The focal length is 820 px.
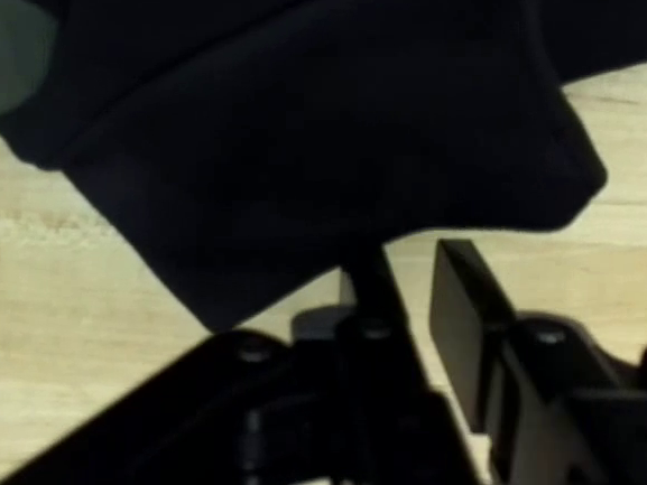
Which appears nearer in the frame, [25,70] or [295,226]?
[25,70]

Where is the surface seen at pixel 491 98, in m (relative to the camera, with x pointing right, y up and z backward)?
(0.029, 0.025, -0.144)

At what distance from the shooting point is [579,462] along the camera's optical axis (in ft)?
0.328

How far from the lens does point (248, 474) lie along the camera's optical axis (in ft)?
0.395

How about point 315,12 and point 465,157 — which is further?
point 465,157

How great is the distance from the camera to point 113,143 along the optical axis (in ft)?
0.492

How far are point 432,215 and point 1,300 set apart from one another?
0.114m

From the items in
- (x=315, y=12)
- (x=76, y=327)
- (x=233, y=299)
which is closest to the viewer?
(x=315, y=12)

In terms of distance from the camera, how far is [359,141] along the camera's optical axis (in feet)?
0.494

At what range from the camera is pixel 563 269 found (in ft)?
0.736

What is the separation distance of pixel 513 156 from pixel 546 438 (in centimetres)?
5.7

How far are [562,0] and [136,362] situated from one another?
0.459 ft

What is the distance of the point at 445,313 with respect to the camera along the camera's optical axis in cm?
16.4

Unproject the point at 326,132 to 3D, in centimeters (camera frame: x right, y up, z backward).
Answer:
(0.0, 2.0, -15.0)

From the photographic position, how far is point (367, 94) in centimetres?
14.3

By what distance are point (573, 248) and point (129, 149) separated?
12.4 centimetres

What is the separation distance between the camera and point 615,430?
0.326 ft

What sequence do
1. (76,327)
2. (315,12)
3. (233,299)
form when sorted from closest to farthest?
(315,12), (233,299), (76,327)

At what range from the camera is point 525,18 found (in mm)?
135

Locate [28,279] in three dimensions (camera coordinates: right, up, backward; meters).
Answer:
(-0.075, -0.009, -0.204)

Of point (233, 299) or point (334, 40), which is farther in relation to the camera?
point (233, 299)

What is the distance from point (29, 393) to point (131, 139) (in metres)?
0.106

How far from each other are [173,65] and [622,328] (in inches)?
6.21
